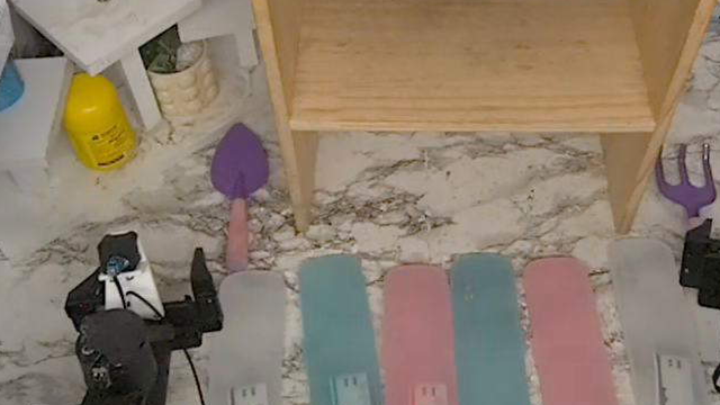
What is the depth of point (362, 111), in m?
0.873
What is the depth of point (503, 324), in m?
0.947
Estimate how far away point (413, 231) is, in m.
1.024
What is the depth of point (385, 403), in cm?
87.6
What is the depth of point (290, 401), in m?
0.893
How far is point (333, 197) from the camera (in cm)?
105.4
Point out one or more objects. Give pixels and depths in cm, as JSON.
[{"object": "yellow bottle", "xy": [98, 124], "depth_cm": 99.4}, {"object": "purple toy trowel", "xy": [240, 160], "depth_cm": 109.4}, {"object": "small white stool", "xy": [102, 10], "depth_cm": 94.2}, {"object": "small potted plant", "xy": [181, 73], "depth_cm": 106.5}]
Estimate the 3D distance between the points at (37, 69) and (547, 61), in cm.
57.9
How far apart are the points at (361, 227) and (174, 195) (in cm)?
23.9
